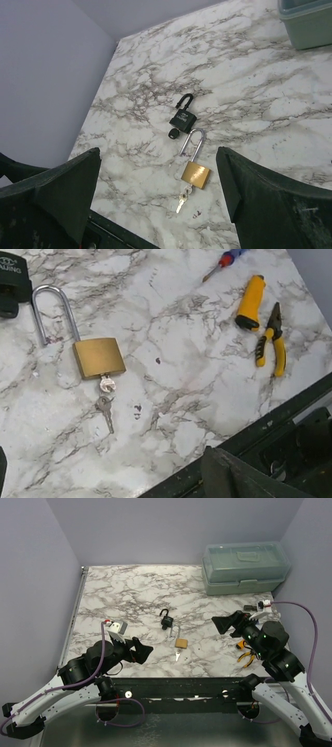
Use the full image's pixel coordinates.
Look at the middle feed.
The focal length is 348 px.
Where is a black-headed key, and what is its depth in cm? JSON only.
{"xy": [7, 305], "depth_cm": 37.2}
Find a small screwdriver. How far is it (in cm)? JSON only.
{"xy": [228, 257], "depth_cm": 58.1}
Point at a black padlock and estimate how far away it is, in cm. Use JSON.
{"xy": [2, 274], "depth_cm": 37.1}
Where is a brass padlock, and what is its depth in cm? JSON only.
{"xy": [99, 356], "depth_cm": 41.4}
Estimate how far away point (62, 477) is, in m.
0.366
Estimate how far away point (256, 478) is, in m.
0.103
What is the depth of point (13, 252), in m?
0.417
